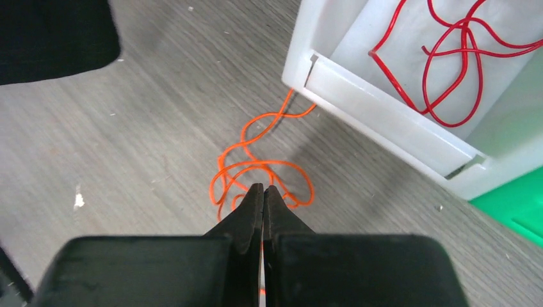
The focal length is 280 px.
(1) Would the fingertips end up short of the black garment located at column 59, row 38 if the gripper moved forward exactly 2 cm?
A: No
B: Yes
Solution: B
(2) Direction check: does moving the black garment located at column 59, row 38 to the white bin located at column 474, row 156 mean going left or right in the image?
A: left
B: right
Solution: B
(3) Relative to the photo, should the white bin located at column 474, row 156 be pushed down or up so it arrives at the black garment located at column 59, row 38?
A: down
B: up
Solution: B
